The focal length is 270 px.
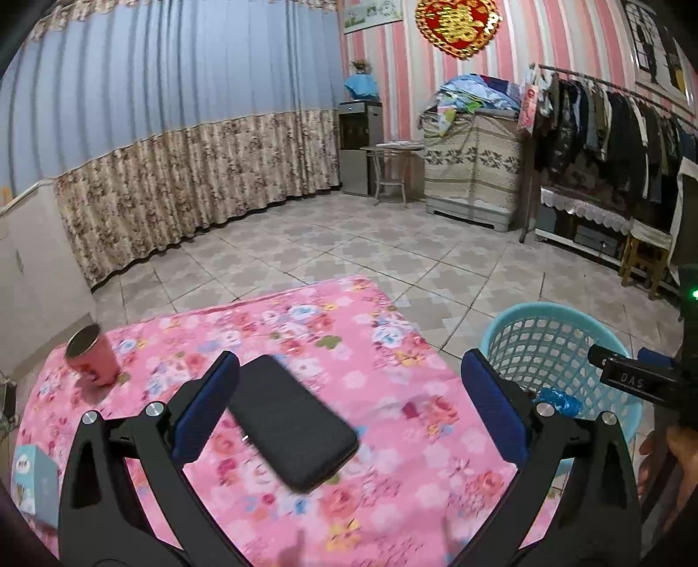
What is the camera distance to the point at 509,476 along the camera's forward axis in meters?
0.156

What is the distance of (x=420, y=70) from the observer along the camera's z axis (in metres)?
1.972

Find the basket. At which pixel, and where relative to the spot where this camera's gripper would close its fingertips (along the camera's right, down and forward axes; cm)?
(563,309), offset (31.3, 1.1, 16.8)

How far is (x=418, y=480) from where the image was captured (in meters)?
0.172

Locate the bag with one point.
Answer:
[558,401]

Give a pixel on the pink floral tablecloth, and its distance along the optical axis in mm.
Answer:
(349, 331), 342 mm

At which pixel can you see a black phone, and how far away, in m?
(291,432), 0.209 m

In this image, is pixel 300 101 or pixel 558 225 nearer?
pixel 558 225

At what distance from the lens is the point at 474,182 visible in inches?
69.95

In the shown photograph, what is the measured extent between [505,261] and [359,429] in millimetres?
1555

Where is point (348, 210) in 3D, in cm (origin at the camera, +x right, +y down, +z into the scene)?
(-0.7, -61.0, 237.7)

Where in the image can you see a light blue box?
(30, 479)

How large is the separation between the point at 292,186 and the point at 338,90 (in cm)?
124.9

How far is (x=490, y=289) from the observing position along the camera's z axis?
1.205 meters

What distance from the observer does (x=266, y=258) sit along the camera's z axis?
5.348ft

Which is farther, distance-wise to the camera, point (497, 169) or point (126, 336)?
point (497, 169)

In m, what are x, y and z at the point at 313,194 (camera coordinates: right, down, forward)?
(-0.404, -0.949, 2.952)

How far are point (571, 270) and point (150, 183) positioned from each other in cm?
306.4

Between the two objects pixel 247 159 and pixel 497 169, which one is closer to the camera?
pixel 497 169

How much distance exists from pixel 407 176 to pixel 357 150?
589 mm

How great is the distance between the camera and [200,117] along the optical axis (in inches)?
66.81

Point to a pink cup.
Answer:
[91,356]

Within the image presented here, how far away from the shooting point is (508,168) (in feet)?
5.112
